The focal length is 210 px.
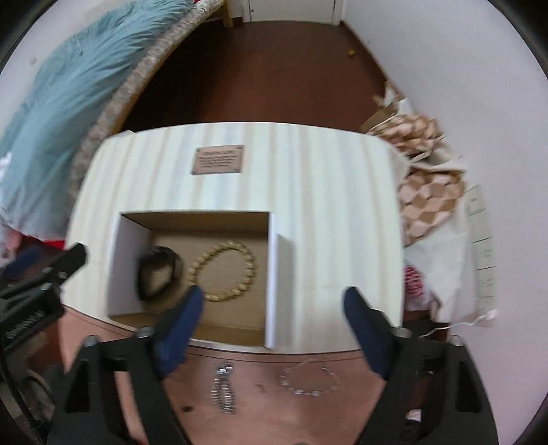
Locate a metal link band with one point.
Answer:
[224, 390]

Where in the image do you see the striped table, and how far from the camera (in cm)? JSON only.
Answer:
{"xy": [325, 205], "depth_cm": 26.2}

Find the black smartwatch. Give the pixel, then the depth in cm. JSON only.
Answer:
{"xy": [156, 274], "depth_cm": 24.2}

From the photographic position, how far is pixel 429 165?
49.5 centimetres

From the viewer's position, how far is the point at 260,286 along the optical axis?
0.236 m

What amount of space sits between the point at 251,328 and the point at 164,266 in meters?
0.135

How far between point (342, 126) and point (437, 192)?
54.2cm

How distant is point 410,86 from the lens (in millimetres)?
680

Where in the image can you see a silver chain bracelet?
[308, 376]

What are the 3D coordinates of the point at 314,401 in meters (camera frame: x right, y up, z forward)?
(0.052, -0.210, 0.197)

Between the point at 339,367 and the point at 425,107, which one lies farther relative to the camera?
the point at 425,107

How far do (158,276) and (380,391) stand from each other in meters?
0.334

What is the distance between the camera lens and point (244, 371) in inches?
8.32

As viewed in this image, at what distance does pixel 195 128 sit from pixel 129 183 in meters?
0.141

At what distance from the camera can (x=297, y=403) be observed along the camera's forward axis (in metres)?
0.197

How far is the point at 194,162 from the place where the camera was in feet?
0.934

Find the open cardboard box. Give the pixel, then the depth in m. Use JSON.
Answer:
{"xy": [272, 274], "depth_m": 0.171}

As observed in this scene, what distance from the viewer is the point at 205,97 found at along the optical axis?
0.918m

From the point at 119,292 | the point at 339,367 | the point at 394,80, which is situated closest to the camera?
the point at 119,292

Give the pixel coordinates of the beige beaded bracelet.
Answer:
(223,270)

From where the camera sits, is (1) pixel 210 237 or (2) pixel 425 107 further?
(2) pixel 425 107

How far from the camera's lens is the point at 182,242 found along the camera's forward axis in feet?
0.824

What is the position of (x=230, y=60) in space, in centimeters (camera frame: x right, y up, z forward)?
(-27.3, 112.2, 101.8)
